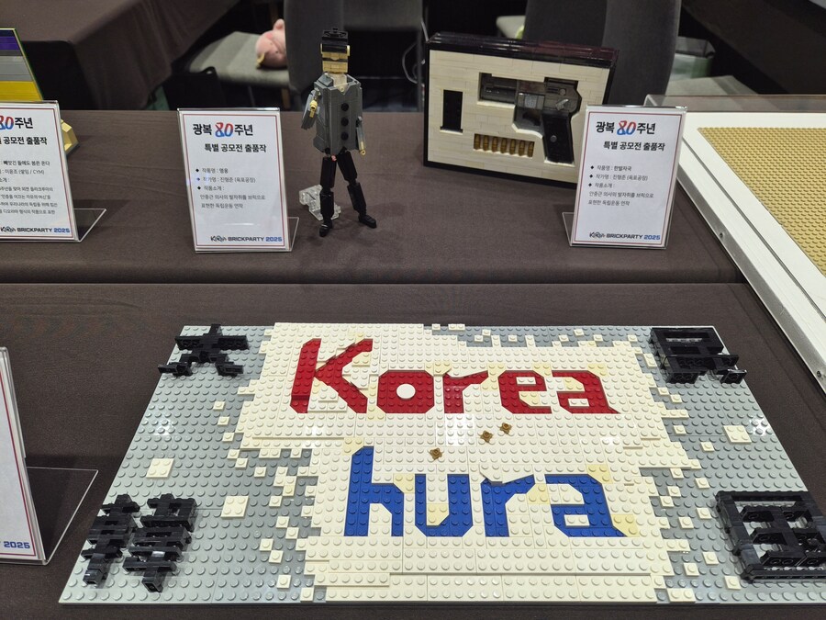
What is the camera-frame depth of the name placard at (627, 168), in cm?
62.4
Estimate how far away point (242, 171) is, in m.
0.585
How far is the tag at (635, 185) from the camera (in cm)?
62.4
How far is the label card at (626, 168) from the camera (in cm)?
62.4
